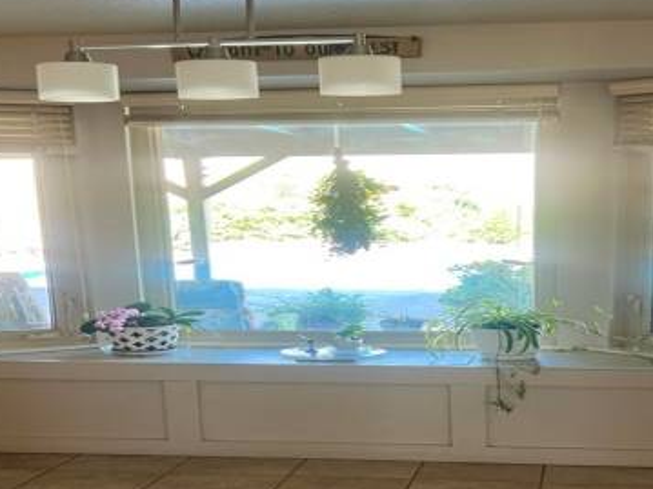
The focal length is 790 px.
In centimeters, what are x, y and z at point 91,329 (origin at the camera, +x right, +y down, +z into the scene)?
(-122, 45, 416)

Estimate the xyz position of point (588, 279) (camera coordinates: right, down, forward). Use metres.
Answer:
(1.35, 0.18, 3.99)

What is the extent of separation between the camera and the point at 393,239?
13.7 ft

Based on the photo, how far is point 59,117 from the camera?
4.28 m

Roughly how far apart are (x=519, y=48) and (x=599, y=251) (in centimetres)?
114

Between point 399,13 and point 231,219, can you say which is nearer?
point 399,13

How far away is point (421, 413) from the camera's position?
379 centimetres

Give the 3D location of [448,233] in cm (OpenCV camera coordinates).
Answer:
(64, -5, 412)

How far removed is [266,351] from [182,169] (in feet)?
3.56

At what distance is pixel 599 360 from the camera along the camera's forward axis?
3.77 metres

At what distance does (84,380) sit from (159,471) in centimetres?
65

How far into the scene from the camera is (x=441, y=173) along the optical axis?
410 cm

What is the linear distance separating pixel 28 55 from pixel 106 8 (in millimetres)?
822

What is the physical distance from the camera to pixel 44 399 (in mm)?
4155

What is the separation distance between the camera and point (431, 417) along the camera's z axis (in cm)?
378

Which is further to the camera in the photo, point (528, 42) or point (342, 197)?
point (342, 197)

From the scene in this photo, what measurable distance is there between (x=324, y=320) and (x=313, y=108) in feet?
3.67

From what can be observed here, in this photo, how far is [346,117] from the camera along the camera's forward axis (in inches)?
163

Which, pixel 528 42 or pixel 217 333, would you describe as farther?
pixel 217 333

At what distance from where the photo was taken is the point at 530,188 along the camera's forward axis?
13.2 feet

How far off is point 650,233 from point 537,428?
1109mm
